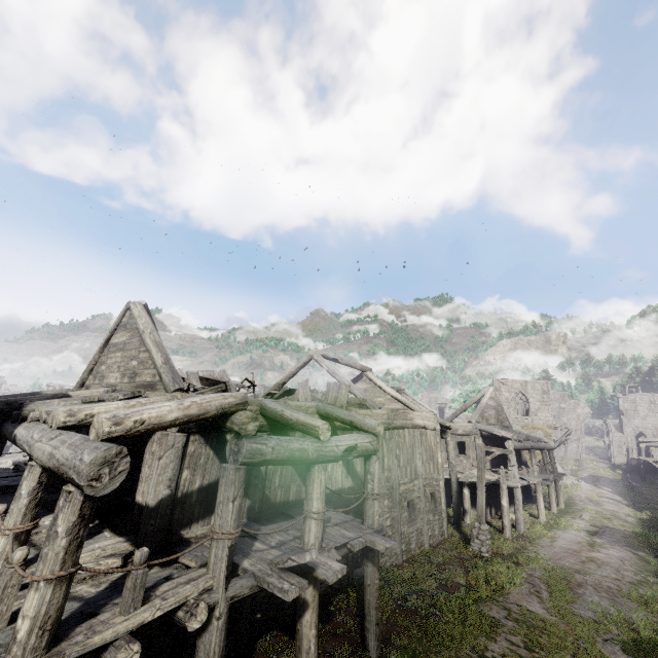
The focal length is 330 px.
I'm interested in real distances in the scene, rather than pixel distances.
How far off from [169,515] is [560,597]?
1328 cm

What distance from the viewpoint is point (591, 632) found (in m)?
9.55

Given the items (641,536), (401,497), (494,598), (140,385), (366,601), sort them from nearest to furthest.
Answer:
(366,601) → (140,385) → (494,598) → (401,497) → (641,536)

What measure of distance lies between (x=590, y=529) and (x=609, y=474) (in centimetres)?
3042

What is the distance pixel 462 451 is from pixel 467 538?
915cm

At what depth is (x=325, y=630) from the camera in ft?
28.0

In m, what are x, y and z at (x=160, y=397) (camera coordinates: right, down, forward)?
(-3.90, 1.59, 7.64)

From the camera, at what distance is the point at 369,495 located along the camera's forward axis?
348 inches

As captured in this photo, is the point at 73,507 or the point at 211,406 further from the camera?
the point at 211,406

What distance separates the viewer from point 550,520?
75.3 ft

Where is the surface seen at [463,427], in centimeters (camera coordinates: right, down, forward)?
(960, 702, 2353)

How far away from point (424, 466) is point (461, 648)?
8010mm

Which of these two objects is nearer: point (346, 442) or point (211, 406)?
point (211, 406)

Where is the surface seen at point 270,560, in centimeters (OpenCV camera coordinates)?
(-109, 434, 616)

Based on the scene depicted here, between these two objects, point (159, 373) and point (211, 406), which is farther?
point (159, 373)

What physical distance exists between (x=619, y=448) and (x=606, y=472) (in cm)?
1110

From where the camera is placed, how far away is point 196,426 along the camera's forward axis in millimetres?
7637

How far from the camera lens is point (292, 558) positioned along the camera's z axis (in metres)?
5.76

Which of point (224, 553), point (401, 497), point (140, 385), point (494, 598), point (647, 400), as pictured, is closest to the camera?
point (224, 553)

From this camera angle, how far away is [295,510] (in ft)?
30.1

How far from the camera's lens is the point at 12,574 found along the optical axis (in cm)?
451

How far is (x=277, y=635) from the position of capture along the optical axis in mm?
8172

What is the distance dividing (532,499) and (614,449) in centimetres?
3470
